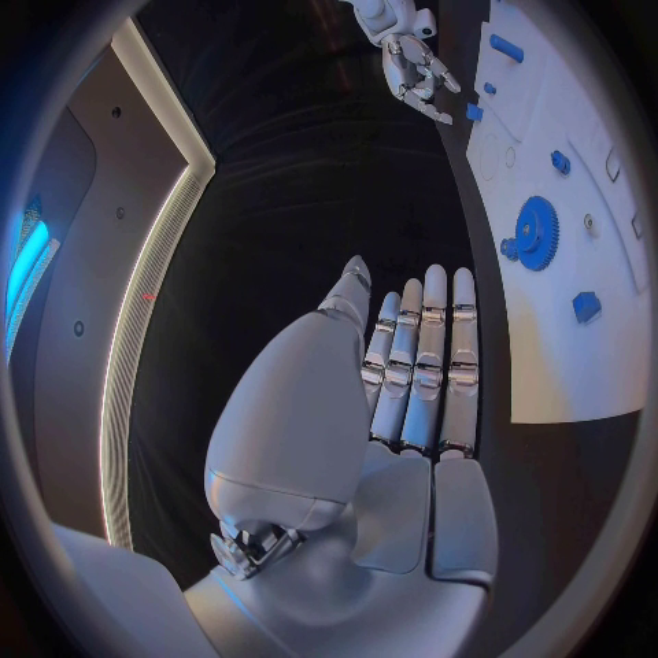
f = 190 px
Input: how far away is pixel [318, 181] from pixel [300, 206]
[m] Digits only.
Output: 0.15
Input: Work out which of pixel [318, 181] and pixel [461, 169] is closer to the camera.
Output: pixel [461, 169]
Input: Answer this for the image: pixel [339, 191] closer to the camera than pixel [236, 152]?
Output: yes
Input: So which is further, pixel [237, 196] or pixel [300, 206]?
Output: pixel [237, 196]
Input: Distance of pixel [188, 462] from the lens (m)? Digits only.
Output: 0.65
